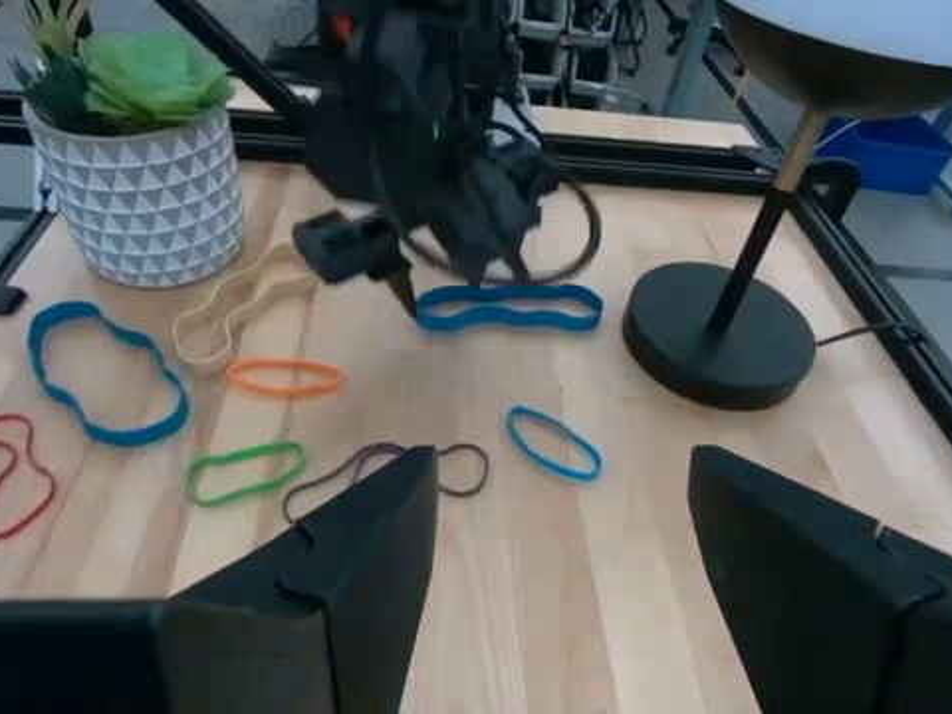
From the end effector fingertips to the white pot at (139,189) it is 44.0 cm.
